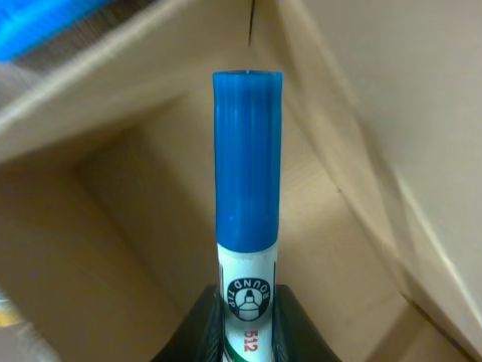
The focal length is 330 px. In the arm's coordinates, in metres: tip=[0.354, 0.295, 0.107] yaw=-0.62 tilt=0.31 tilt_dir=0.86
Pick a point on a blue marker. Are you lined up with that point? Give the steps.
Blue marker: pixel (246, 88)
Going straight down, the gripper lands at: (248, 299)
Error right in the image ≈ -0.001 m
Error up in the image ≈ 0.056 m
Image right, in the arm's axes = (cos(yaw), sin(yaw)) = (cos(-0.62), sin(-0.62)) = (0.814, -0.581)
Image up, in the arm's axes = (-sin(yaw), cos(yaw)) = (0.581, 0.814)
Move = error right × image right + error up × image up = -0.001 × (0.814, -0.581) + 0.056 × (0.581, 0.814) = (0.032, 0.046) m
Goal = tip + move = (0.354, 0.295) + (0.032, 0.046) = (0.386, 0.341) m
Distance to move = √(0.032² + 0.046²) = 0.056 m
Lined up (within 0.02 m)? 0.056 ≥ 0.02, so no
